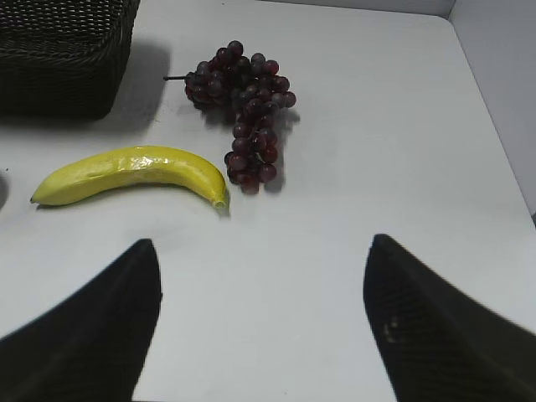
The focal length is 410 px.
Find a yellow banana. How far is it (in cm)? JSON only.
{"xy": [126, 167], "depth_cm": 38.1}
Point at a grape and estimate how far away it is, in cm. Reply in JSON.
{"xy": [266, 171], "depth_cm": 39.3}
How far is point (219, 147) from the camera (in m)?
0.444
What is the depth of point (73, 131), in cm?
44.7
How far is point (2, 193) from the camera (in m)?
0.390
